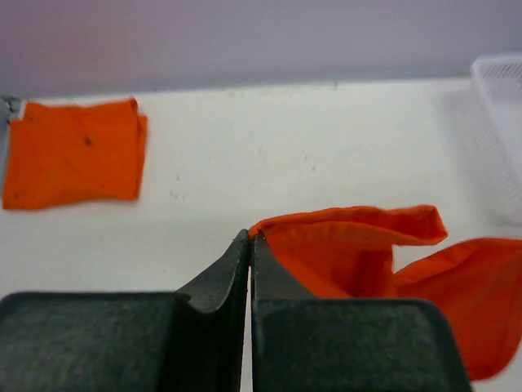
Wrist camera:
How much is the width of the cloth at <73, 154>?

approx. 9.0 inches

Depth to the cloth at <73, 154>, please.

approx. 22.4 inches

